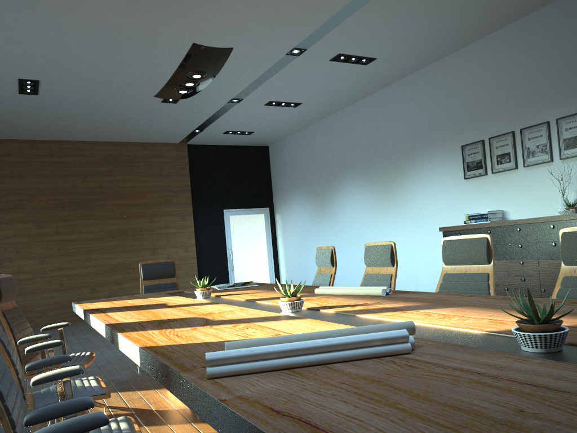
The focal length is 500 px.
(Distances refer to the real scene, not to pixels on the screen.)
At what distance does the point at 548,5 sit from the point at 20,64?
6.44 m

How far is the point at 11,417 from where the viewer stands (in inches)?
67.2

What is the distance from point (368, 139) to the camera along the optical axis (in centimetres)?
899

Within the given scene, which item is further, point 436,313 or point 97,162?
point 97,162

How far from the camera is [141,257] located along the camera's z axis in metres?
10.8

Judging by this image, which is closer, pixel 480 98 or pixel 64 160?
pixel 480 98

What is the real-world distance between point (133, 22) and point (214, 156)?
6433mm

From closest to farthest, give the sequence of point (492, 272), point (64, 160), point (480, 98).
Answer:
point (492, 272)
point (480, 98)
point (64, 160)

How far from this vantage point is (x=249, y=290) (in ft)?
14.2

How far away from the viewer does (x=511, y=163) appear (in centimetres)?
640

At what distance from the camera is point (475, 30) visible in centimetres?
642

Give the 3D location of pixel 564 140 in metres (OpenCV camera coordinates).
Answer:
(3.19, -1.14, 5.76)

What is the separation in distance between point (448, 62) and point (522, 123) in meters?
1.59

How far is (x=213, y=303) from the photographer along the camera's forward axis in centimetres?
351

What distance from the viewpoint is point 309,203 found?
11.0 m

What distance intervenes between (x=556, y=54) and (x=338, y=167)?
15.2 ft

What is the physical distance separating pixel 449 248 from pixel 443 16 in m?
3.66

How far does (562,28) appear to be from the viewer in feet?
18.8

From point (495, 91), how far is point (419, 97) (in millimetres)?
1427

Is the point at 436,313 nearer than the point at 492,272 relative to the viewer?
Yes

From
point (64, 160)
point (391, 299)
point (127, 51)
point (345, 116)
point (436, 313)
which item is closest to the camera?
point (436, 313)

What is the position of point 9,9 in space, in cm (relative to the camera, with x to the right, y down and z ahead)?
(-275, -227, 492)

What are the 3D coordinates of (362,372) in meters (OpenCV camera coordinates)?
(0.20, 0.35, 1.32)
